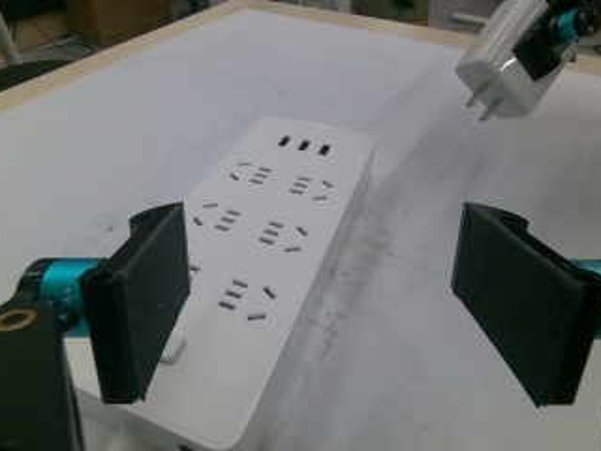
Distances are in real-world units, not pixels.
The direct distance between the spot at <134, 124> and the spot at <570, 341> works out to 348 mm.
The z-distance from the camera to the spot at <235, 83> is 406 mm.
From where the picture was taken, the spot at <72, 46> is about 2279 mm away.
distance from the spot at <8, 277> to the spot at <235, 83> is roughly 270 mm
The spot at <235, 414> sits 143 mm from the camera.
